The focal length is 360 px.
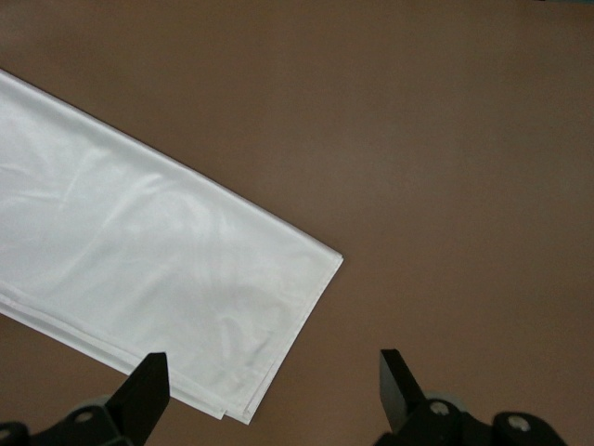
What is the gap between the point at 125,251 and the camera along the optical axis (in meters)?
0.595

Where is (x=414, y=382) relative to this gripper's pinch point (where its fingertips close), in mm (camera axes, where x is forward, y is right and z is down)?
(-43, 50, -6)

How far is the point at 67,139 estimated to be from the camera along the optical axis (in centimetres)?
58.0

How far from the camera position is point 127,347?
1.980ft

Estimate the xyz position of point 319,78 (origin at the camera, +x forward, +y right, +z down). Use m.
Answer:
(0.595, 0.034, -0.242)

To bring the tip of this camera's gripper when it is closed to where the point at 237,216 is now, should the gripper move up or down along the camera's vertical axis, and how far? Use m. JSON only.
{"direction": "up", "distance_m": 0.072}

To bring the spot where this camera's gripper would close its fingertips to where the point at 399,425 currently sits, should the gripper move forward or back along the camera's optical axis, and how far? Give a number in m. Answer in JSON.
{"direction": "back", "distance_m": 0.045}

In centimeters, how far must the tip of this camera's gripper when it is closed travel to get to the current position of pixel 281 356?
48.2

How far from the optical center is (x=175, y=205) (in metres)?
0.594

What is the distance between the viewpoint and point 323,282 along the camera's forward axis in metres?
0.610

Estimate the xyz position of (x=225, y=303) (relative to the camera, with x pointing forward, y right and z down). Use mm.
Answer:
(607, -125, 133)

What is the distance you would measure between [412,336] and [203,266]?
38.0 cm

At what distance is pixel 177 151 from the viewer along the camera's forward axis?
0.592 meters

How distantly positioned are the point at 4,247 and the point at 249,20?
0.549 metres

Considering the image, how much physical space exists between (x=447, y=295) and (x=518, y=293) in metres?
0.127

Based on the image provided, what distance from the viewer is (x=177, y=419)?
2.023 ft

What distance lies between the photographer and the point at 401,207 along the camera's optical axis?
611 mm

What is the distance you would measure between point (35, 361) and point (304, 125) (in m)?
0.601

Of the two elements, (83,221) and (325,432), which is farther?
(325,432)

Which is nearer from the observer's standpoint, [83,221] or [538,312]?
[83,221]

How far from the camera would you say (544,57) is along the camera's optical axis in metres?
0.605

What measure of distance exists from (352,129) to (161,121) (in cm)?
31.7

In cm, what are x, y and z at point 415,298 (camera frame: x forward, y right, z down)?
(62.1, 20.1, 12.8)

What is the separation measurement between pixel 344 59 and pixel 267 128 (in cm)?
17.2
